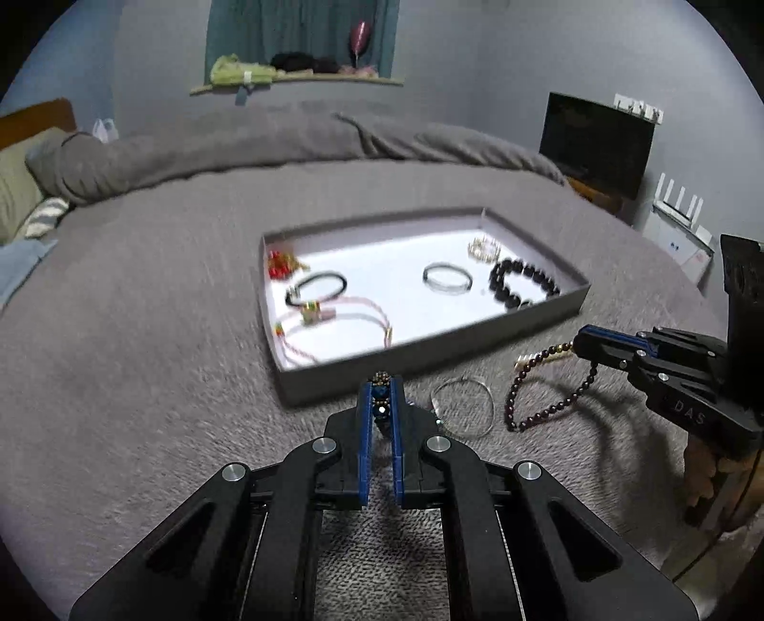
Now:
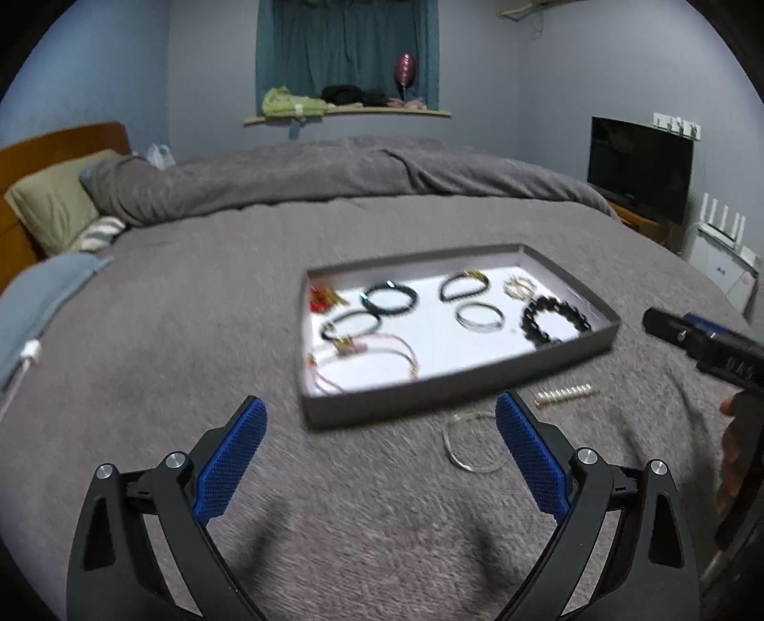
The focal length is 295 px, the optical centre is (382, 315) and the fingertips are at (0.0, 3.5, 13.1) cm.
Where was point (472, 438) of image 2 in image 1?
[457, 403]
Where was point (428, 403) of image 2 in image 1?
[407, 369]
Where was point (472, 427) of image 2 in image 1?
[456, 391]
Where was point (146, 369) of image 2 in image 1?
[98, 357]
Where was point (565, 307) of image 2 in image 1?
[531, 270]
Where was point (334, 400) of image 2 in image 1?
[311, 372]
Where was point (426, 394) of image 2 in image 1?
[404, 360]
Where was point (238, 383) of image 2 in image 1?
[200, 363]
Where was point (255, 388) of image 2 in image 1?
[219, 366]
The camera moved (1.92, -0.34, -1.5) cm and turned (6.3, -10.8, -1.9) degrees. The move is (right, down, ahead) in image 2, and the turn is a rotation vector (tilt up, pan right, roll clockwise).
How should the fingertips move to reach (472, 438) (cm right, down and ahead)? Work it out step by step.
Same point in image 1: (457, 403)
Lens distortion: too large to triangulate
Depth: about 17.5 cm
Right of the camera: about 5.9 cm
Down from the camera: about 8.0 cm
From the fingertips = (right, down, depth) - fingertips = (5.9, 8.0, 17.5) - (0.0, 3.5, 13.1) = (5.9, 4.5, 4.4) cm
Would closing now pinch that exact spot? no
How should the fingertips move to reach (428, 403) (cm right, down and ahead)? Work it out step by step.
Same point in image 1: (407, 369)
Lens distortion: small
Without the rotation = (407, 369) rotated by (-6.3, 10.8, 1.9) degrees = (464, 408)
Disparity in x = 464 - 428 = 36 px
Pixels from centre = 464 - 382 = 82 px
Depth = (focal length * move right - pixels from centre * move ahead) / disparity = (295 * 1.92 - 82 * (-1.5)) / 36 = (566.4 - (-123)) / 36 = 689.4 / 36 = 19.1 cm
Right of the camera: about 3.1 cm
Down from the camera: about 5.9 cm
From the fingertips = (right, down, depth) - fingertips = (3.1, 5.9, 19.1) - (0.0, 3.5, 13.1) = (3.1, 2.4, 6.0) cm
Would closing now pinch that exact spot? no
